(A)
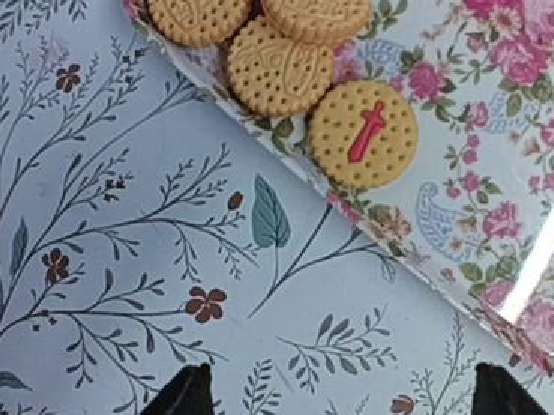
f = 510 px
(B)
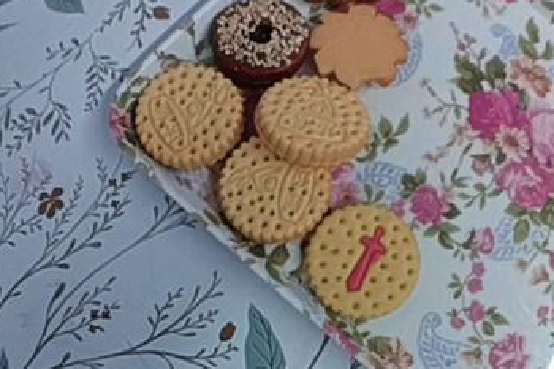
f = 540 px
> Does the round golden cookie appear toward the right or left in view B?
right
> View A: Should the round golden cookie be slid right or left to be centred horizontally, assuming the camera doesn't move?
left
